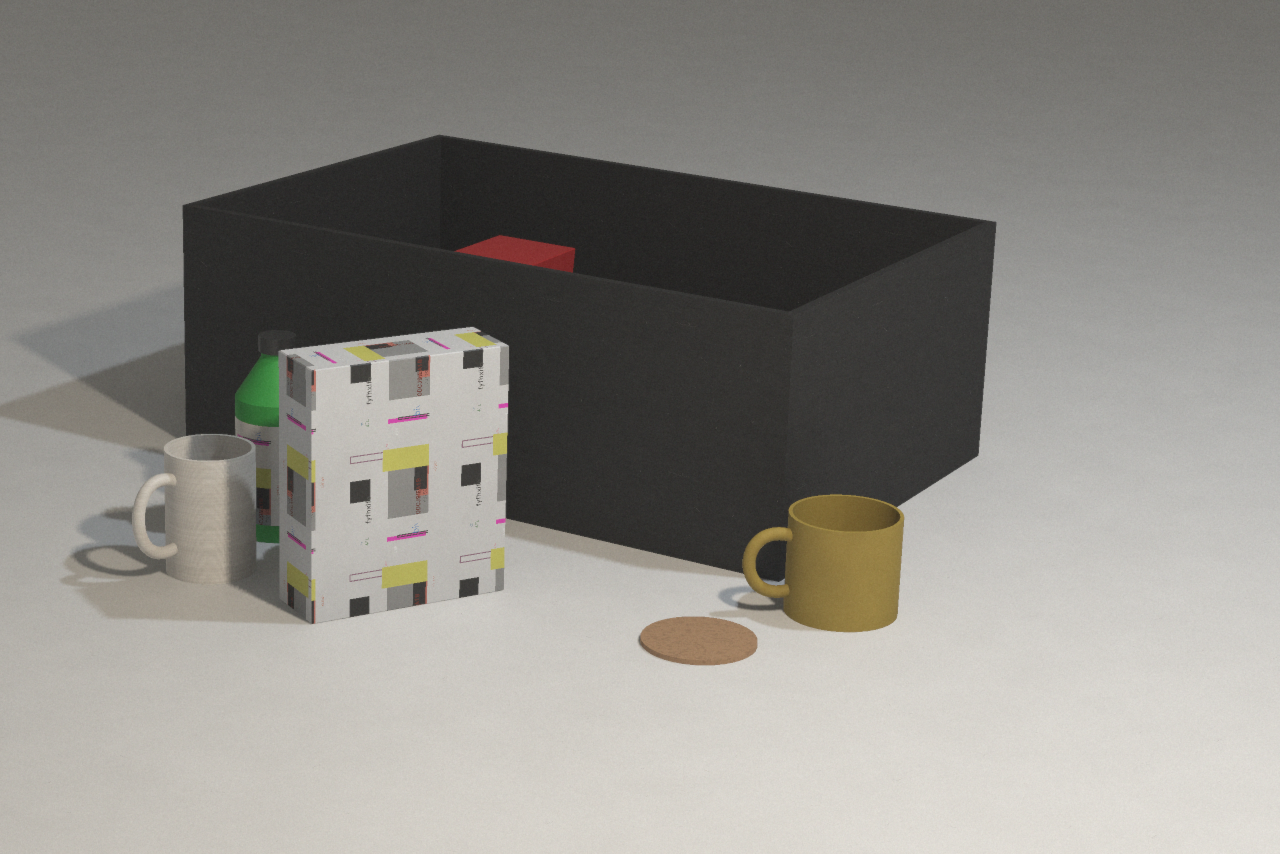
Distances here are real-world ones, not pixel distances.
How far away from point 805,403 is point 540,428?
0.235 meters

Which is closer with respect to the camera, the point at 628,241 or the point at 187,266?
the point at 187,266

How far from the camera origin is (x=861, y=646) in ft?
6.735

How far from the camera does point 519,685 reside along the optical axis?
6.424 feet

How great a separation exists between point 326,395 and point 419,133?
185.5 centimetres

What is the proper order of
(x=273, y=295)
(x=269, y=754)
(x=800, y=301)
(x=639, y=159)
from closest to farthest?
(x=269, y=754) → (x=273, y=295) → (x=800, y=301) → (x=639, y=159)

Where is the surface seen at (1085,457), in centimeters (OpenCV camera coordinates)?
(41.0, 2.8, 251.6)

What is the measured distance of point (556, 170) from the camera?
104.52 inches

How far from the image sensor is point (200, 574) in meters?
2.124

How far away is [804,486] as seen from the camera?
86.07 inches

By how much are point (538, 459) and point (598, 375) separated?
9.9 centimetres

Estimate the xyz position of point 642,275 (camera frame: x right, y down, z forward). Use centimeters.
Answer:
(0.2, -14.6, 263.5)

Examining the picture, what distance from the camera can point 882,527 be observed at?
6.985 ft

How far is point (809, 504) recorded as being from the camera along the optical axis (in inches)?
83.80

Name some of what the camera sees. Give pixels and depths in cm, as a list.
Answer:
- box (392,472): 205.4 cm

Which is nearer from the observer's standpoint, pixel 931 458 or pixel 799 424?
pixel 799 424

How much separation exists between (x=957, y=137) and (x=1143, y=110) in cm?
41.0

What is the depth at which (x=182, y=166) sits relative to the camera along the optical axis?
3560mm
